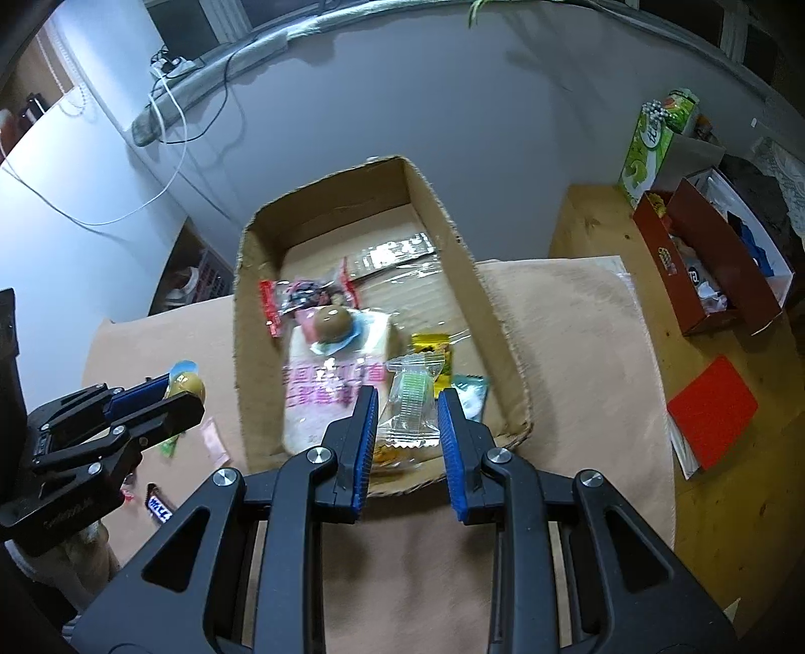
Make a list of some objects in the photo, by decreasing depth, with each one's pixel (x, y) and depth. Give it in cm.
- cardboard box: [305, 232], 30.3 cm
- yellow candy packet: [420, 342], 21.8 cm

